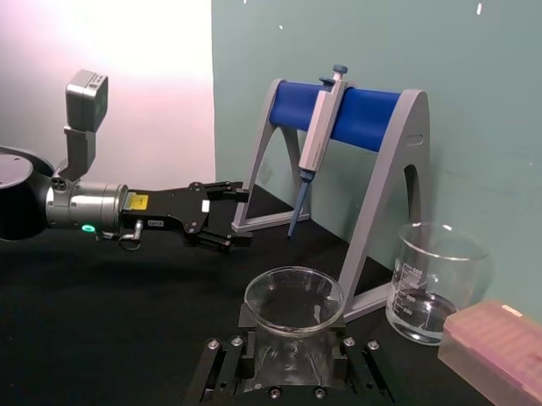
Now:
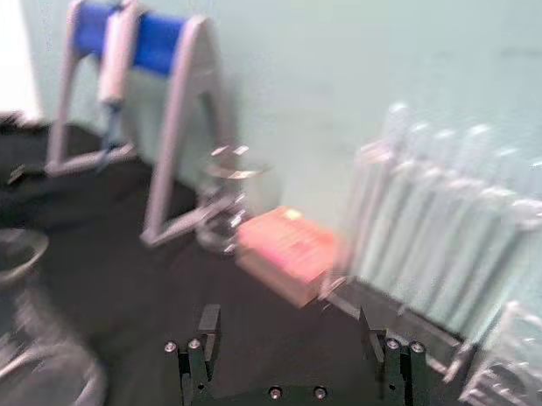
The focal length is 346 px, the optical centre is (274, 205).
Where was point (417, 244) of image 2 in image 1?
out of view
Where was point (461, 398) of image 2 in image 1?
out of view
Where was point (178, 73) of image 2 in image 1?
[387, 146]
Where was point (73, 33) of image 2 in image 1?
[272, 110]
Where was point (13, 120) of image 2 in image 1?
[225, 187]
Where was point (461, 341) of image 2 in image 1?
out of view
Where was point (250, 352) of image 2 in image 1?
out of view
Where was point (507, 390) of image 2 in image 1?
out of view
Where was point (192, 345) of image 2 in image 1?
on the gripper
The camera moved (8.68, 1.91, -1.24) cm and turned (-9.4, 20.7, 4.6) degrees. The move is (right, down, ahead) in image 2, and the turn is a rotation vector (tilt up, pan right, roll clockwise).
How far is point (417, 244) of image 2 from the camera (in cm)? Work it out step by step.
Same point in image 1: out of view, so can't triangulate
Depth by eye ≈ 37.9 cm
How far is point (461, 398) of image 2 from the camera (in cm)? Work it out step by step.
Same point in image 1: out of view, so can't triangulate
Depth by eye ≈ 31.2 cm
